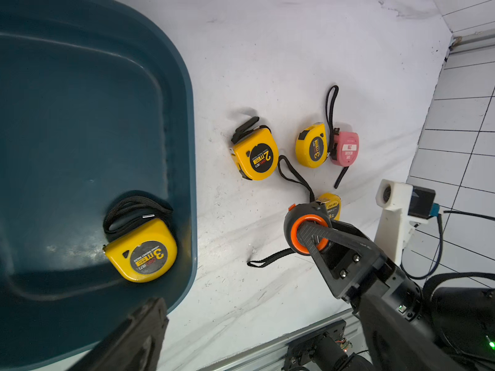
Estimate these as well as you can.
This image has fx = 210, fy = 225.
How far in the gripper's pointing direction does the black tape at 291,226 lie beyond the fingertips?
(A) 5.4 in
(B) 3.1 in
Answer:
A
Where is the black tape at 291,226 left-right relative to the gripper fingers, and how far?
(A) 1.7 in to the right
(B) 1.7 in to the left
Answer:
A
If the end effector travels 2 in straight along where it's pointed, does it stop short of the box at 46,128?
(A) No
(B) Yes
Answer:
B
If I want the fingers aimed exactly at the box at 46,128, how do I shift them without going forward?
(A) 6.9 in to the right, 1.9 in up
(B) 6.9 in to the right, 1.9 in down
(C) 6.9 in to the left, 1.9 in down
(D) 6.9 in to the left, 1.9 in up
Answer:
D
How far is the pink tape at 346,149 from the end of the gripper fingers?
(A) 13.2 in
(B) 6.5 in
Answer:
A
